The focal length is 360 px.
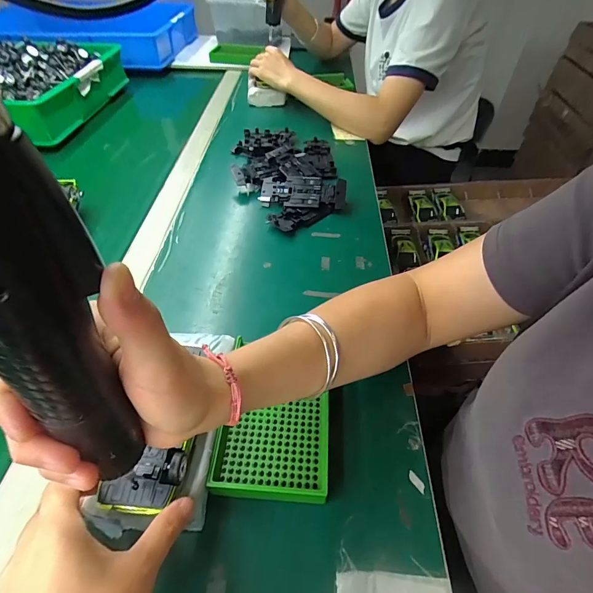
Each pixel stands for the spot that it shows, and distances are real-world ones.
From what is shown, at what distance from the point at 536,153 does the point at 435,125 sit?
0.754 m

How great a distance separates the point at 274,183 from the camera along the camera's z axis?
550 millimetres

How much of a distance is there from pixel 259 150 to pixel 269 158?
42mm

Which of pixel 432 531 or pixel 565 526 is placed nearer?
pixel 565 526

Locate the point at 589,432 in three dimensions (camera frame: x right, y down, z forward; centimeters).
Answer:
(15.3, 7.1, 19.1)

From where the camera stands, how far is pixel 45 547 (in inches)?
7.28

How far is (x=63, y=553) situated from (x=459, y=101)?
3.127 ft

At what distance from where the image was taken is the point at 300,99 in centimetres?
77.2

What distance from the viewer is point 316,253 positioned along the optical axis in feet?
1.581

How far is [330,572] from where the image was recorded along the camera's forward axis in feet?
0.837

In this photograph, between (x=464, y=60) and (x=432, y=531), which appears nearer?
(x=432, y=531)

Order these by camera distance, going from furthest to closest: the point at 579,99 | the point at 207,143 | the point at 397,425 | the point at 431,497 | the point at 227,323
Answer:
the point at 579,99
the point at 207,143
the point at 227,323
the point at 397,425
the point at 431,497

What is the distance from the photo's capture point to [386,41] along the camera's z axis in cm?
74.9

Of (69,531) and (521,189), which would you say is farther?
(521,189)

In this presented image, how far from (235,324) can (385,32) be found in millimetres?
729

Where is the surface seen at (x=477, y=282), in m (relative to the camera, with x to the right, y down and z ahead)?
(0.139, -0.011, 0.279)

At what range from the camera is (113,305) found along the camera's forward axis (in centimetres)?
12.8

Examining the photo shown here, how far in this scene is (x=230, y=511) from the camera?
27.6cm

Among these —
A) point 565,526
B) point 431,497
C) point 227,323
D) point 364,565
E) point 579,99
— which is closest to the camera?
point 565,526

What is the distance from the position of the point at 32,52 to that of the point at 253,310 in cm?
72.7

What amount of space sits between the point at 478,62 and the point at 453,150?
0.178m

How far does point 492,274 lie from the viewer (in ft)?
0.882

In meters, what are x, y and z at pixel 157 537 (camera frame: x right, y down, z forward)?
(-0.082, 0.142, 0.216)
